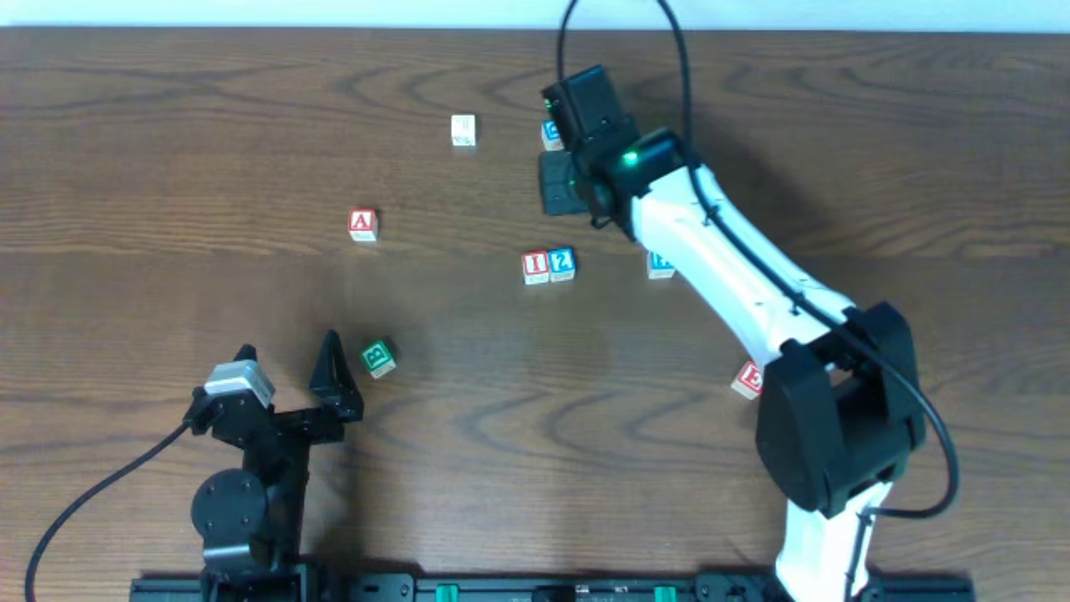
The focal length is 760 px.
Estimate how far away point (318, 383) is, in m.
0.682
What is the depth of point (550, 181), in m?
0.770
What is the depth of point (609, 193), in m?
0.602
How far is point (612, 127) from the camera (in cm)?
64.7
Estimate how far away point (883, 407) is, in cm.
50.1
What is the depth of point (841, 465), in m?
0.490
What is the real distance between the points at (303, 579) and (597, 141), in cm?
44.1
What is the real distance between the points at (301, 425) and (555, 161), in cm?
35.1
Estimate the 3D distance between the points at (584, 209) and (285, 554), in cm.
42.7
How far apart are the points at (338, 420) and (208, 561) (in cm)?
18.6
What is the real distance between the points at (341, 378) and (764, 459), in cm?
39.9
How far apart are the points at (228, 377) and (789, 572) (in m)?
0.540
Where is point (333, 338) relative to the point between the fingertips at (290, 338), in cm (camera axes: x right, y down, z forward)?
4.8, -0.1, -2.0
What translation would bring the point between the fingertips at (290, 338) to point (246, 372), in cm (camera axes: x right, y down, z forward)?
-4.5, 3.3, 0.5
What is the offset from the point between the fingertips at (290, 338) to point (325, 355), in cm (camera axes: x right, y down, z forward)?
4.6, 1.3, -4.2
